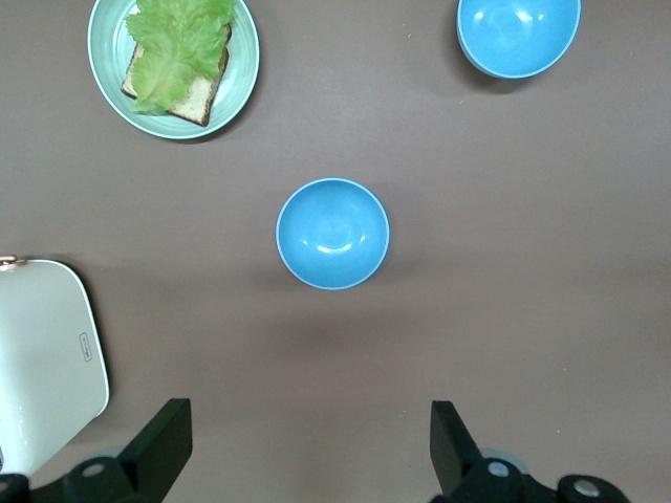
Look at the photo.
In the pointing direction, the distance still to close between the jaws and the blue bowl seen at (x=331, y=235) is 14.4in.
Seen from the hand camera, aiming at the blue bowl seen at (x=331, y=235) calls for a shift up.
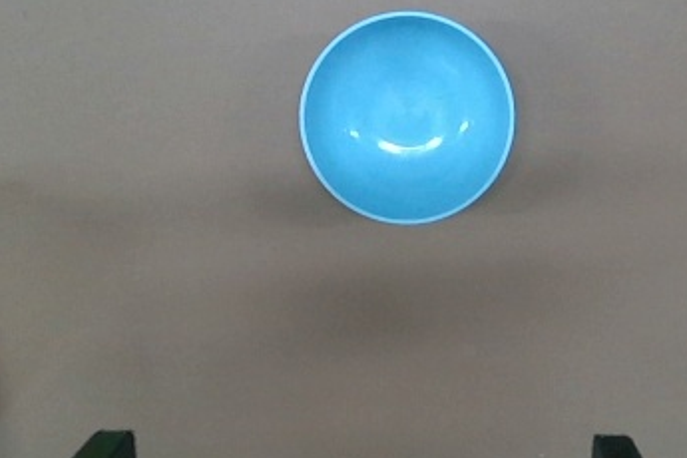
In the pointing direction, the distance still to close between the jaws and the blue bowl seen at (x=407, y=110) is 14.3in.
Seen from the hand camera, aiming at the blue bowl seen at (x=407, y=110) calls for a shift up.
